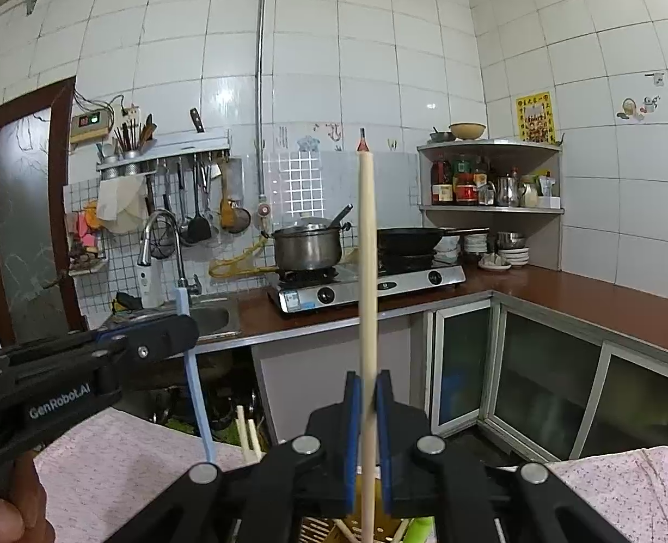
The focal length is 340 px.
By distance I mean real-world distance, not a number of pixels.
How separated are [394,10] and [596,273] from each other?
1.777 m

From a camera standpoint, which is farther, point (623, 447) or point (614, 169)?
point (614, 169)

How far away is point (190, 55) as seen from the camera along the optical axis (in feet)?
3.974

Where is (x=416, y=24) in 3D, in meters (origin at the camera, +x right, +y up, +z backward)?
(0.436, 1.453, -1.522)

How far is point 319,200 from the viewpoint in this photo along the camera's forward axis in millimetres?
1535

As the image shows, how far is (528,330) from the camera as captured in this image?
109.5cm

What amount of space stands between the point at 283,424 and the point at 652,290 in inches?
62.36

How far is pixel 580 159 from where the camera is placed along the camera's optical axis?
1217 millimetres

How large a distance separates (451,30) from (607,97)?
3.482 ft

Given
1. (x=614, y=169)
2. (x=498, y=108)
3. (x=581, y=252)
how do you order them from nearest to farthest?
(x=614, y=169) < (x=581, y=252) < (x=498, y=108)

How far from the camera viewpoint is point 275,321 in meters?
1.035

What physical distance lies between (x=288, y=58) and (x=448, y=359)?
1527 millimetres

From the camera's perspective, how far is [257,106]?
135.5cm

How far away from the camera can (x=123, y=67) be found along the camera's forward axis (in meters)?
1.112

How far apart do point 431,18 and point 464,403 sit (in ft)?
7.028

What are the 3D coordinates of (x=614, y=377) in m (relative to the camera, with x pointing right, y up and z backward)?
(0.831, -0.304, -0.698)

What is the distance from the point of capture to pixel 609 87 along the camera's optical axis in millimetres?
951

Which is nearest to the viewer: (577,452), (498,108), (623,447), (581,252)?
(623,447)

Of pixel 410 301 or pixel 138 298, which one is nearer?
pixel 410 301

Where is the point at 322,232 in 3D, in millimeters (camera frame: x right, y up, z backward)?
(-42, 132, -1142)

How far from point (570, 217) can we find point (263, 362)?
1521 millimetres

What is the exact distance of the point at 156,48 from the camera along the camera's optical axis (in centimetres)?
114.6
